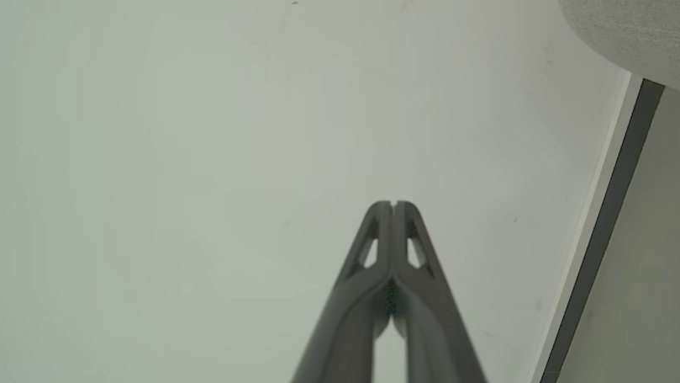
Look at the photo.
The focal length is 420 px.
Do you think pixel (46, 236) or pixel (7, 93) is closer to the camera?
pixel (7, 93)

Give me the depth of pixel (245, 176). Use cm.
71.9 cm

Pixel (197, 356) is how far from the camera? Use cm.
89.8 cm

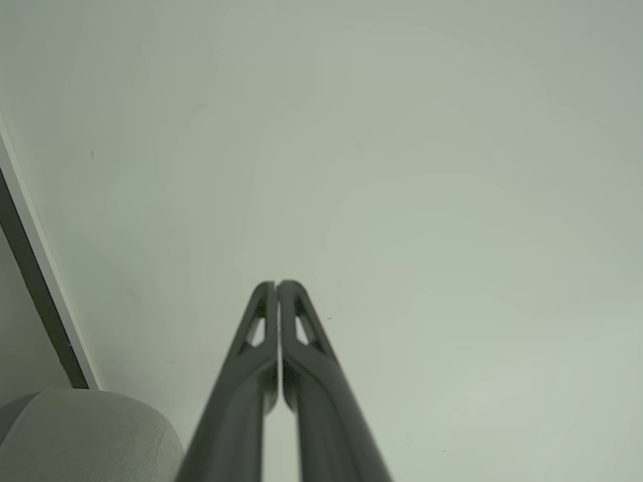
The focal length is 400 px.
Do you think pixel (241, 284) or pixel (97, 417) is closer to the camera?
pixel (97, 417)

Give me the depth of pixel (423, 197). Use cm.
69.4 cm

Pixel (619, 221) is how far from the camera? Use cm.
74.7 cm

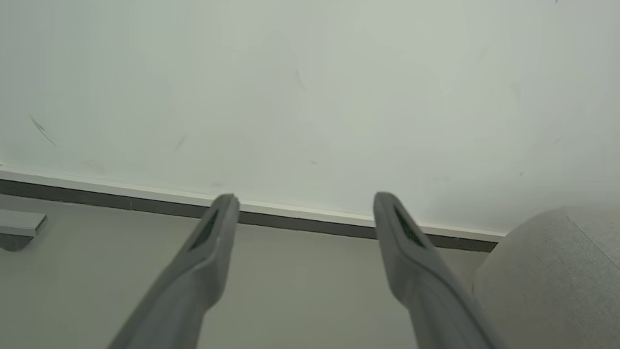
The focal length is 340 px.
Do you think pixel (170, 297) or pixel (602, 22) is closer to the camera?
pixel (170, 297)

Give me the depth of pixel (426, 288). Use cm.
7.5 cm

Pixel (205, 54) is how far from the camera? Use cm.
59.3 cm

